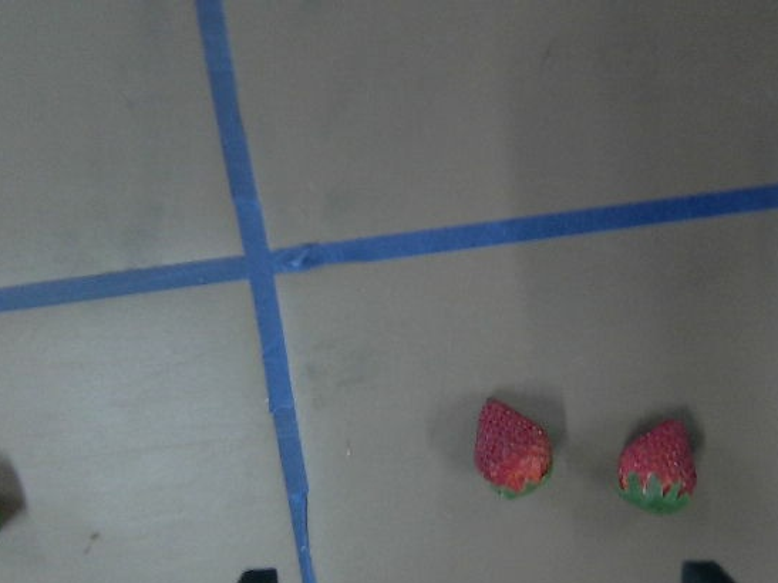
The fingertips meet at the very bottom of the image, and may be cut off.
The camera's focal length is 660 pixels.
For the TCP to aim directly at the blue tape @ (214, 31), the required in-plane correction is 9.2 centimeters left and 16.4 centimeters up.
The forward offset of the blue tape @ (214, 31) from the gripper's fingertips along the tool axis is 10.2 centimeters.
